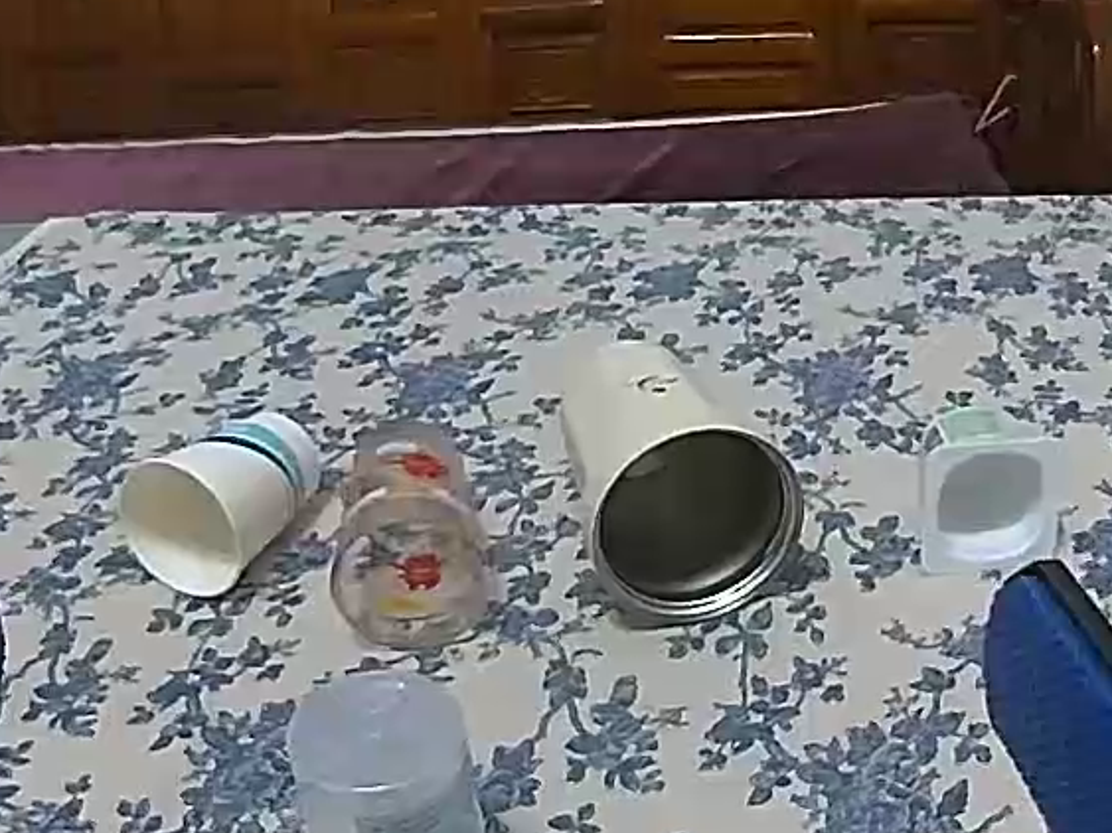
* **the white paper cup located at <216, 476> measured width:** 62 millimetres.
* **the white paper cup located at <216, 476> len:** 102 millimetres.
